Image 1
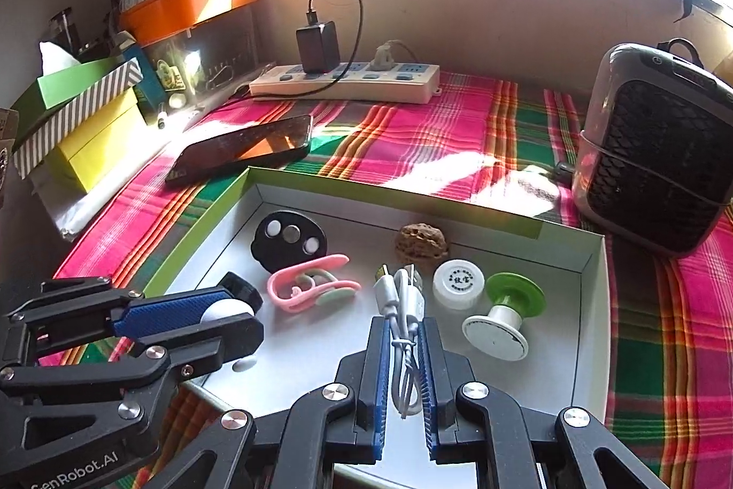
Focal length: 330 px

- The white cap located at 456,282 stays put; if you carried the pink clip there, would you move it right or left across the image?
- right
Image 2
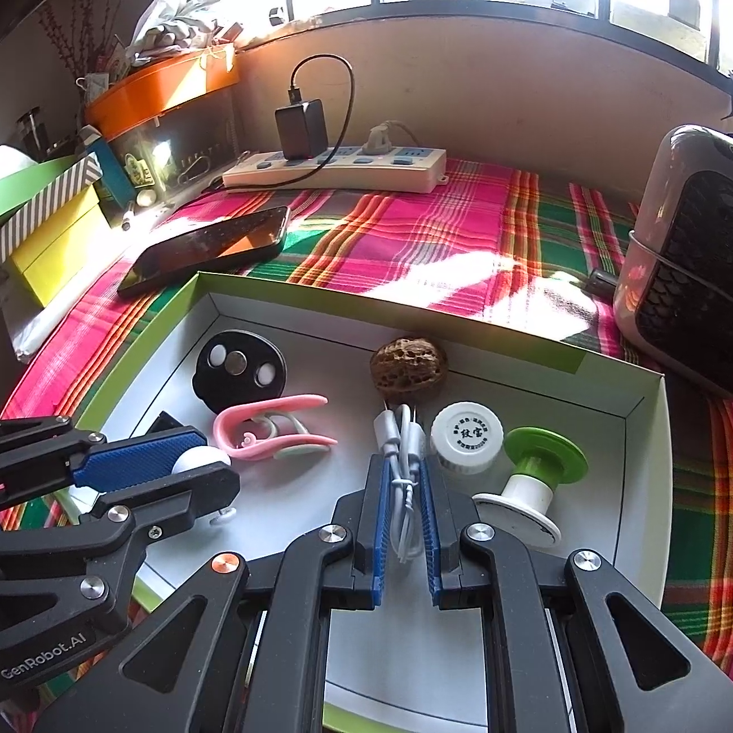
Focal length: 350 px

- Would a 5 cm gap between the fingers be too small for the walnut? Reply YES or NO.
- NO
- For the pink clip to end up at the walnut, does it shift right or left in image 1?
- right
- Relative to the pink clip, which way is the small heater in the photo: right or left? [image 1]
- right
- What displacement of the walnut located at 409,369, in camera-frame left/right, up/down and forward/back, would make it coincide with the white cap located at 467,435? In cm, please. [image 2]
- 2.1 cm to the right, then 2.4 cm down, then 1.0 cm back
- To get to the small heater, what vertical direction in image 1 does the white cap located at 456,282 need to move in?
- up
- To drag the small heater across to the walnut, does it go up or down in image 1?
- down
